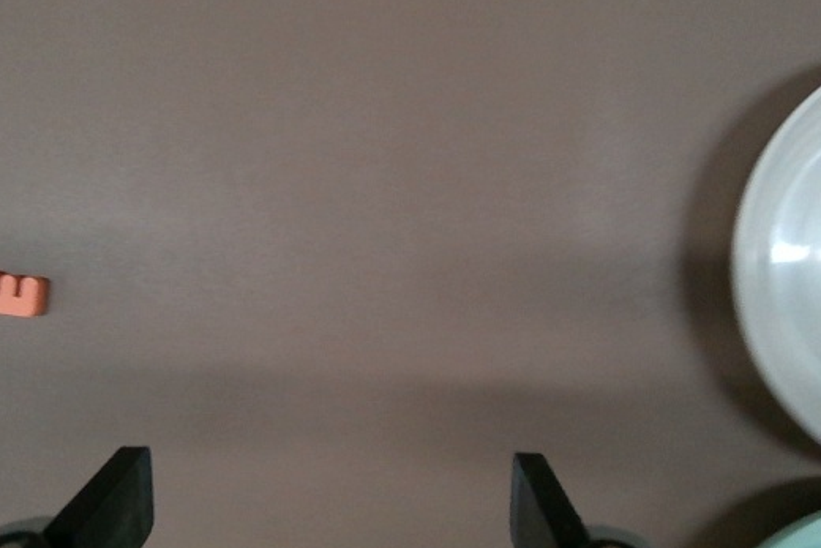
Where's the plate at column 802, row 226 relative to the claw, left or right? Answer in a sentence.
To center on the plate at column 802, row 226, the arm must translate right.
Advance the TCP 6 cm along its approach direction: would it remain short of the plate at column 802, row 226? True or false?
true
Along the gripper frame's vertical axis, how far is the plate at column 802, row 226 from where the gripper points? Answer in a sentence.
The vertical component of the plate at column 802, row 226's offset from the gripper axis, in the wrist image, is 6.3 cm up.
